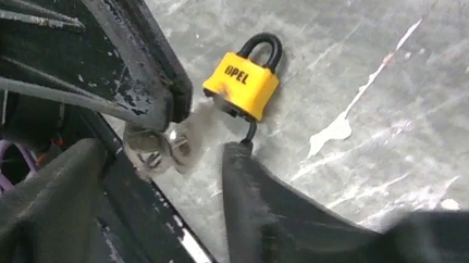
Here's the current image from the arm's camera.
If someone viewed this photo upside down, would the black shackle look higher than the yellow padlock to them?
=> no
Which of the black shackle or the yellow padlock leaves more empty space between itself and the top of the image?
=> the yellow padlock
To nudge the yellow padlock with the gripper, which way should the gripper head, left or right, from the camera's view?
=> right
